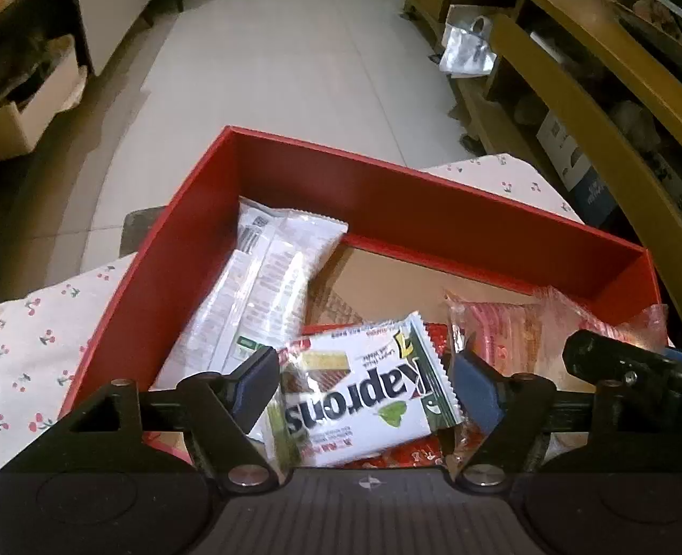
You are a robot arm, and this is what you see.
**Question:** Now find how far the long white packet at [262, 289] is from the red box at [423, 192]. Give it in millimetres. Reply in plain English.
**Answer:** The distance separating the red box at [423, 192] and the long white packet at [262, 289] is roughly 105 mm.

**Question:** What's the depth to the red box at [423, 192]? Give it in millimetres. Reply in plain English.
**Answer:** In camera coordinates, the red box at [423, 192] has a depth of 223 mm.

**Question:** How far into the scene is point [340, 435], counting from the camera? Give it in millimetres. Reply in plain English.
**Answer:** The depth at point [340, 435] is 145 mm.

